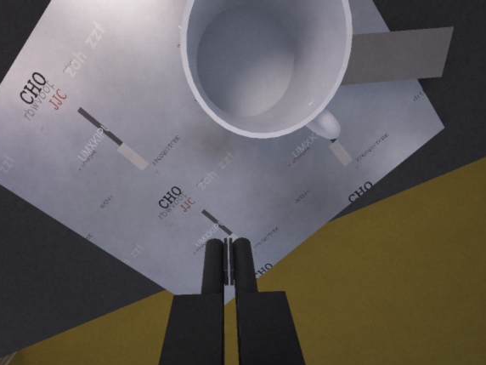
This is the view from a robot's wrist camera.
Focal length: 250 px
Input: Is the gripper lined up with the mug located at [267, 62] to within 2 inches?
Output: nope
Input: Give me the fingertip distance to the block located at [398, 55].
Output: 8.2 inches
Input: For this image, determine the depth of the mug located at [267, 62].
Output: 8.7 inches
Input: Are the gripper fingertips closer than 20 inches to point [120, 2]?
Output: yep
